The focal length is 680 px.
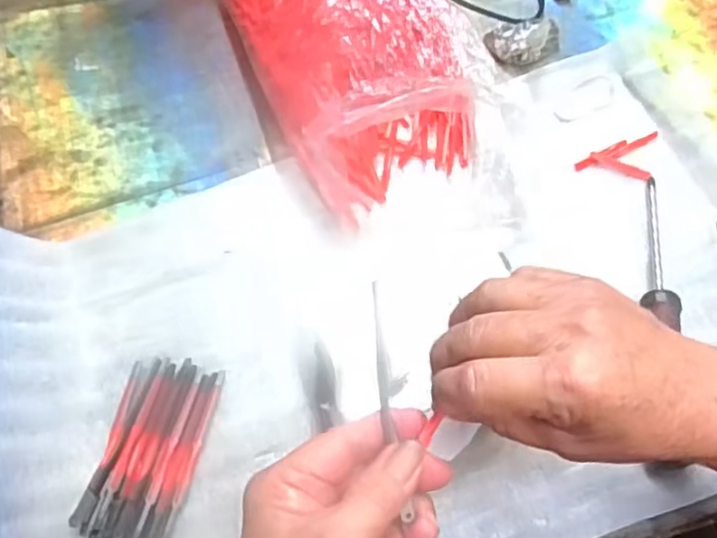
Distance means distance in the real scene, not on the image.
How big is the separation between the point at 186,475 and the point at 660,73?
0.45 m

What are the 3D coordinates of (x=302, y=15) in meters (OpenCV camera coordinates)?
(-0.038, -0.175, 0.484)

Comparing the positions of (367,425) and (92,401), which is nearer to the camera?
(367,425)

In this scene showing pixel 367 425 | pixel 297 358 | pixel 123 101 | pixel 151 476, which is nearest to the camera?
pixel 367 425

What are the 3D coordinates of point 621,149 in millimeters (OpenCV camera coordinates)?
(191, -86, 492)

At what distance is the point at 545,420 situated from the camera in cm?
24.8

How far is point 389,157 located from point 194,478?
0.831 ft

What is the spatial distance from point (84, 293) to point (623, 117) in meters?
0.40

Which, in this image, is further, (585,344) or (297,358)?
(297,358)

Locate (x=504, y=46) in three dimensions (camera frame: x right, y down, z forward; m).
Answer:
(0.113, -0.171, 0.532)

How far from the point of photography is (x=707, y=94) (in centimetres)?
50.9

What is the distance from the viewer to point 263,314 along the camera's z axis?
1.437 ft

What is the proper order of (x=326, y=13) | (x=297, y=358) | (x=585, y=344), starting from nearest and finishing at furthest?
(x=585, y=344) < (x=297, y=358) < (x=326, y=13)

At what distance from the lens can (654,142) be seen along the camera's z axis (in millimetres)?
493

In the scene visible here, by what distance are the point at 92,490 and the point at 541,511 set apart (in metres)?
0.25

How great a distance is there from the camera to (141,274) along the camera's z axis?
45.8 cm

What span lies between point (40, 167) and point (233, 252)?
0.555ft

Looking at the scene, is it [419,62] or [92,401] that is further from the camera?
[419,62]

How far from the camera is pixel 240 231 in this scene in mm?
464

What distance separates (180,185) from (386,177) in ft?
0.48

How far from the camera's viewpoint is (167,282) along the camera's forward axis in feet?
1.49

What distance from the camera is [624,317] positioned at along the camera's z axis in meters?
0.26

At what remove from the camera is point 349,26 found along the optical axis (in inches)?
18.27
